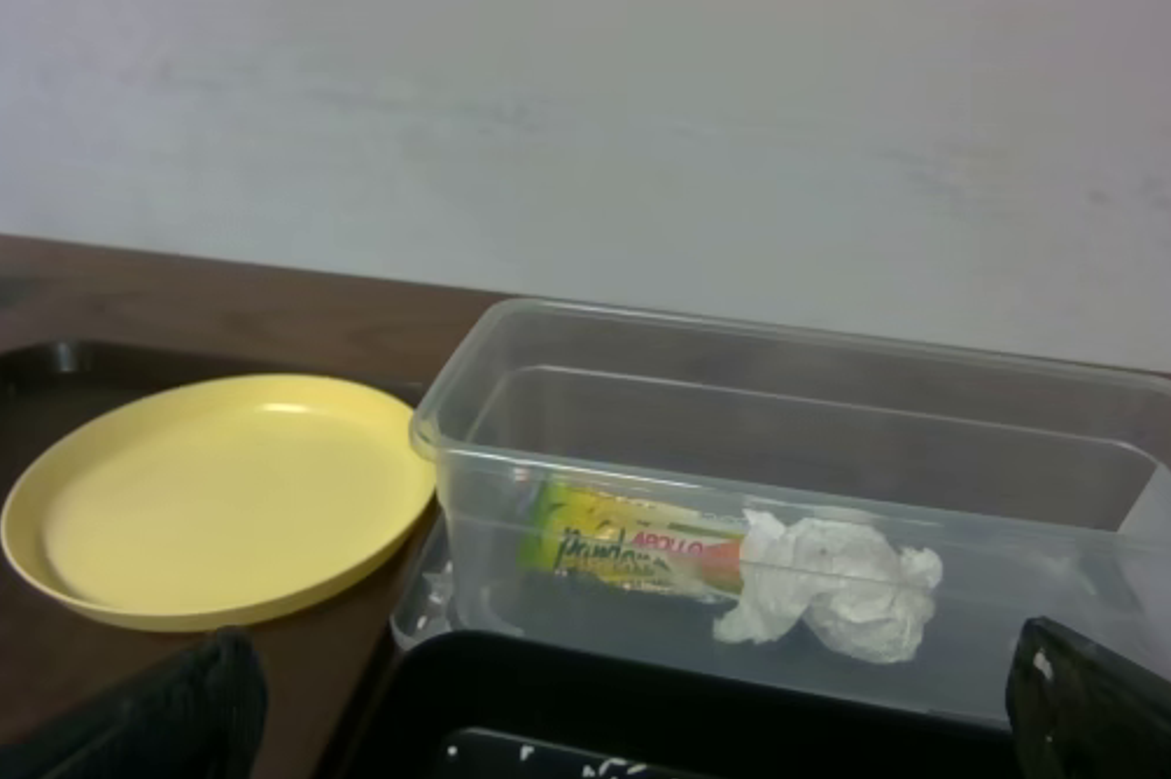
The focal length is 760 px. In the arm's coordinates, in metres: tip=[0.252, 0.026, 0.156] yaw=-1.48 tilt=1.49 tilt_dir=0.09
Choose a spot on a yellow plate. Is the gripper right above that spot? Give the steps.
Yellow plate: pixel (232, 497)
Where the gripper would land: below the picture
Offset right in the picture ~ -0.182 m
Offset up in the picture ~ 0.231 m
Picture right, in the arm's axes = (cos(yaw), sin(yaw)) = (cos(-1.48), sin(-1.48)) = (0.091, -0.996)
Picture up, in the arm's axes = (-sin(yaw), cos(yaw)) = (0.996, 0.091)
Move = offset right * picture right + offset up * picture up = -0.182 * (0.091, -0.996) + 0.231 * (0.996, 0.091) = (0.214, 0.202) m
New position = tip + move = (0.252, 0.026) + (0.214, 0.202) = (0.466, 0.228) m
Distance to move = sqrt(0.214**2 + 0.202**2) = 0.294 m
Lined up (within 0.02 m)? 0.294 >= 0.02, so no
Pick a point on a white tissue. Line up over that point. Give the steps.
White tissue: pixel (826, 577)
Where the gripper would land: below the picture
Offset right in the picture ~ 0.076 m
Offset up in the picture ~ 0.135 m
Picture right, in the arm's axes = (cos(yaw), sin(yaw)) = (cos(-1.48), sin(-1.48)) = (0.091, -0.996)
Picture up, in the arm's axes = (-sin(yaw), cos(yaw)) = (0.996, 0.091)
Move = offset right * picture right + offset up * picture up = 0.076 * (0.091, -0.996) + 0.135 * (0.996, 0.091) = (0.141, -0.063) m
New position = tip + move = (0.252, 0.026) + (0.141, -0.063) = (0.393, -0.037) m
Distance to move = sqrt(0.141**2 + (-0.063)**2) = 0.154 m
Lined up before moving (within 0.02 m)? 0.154 >= 0.02, so no
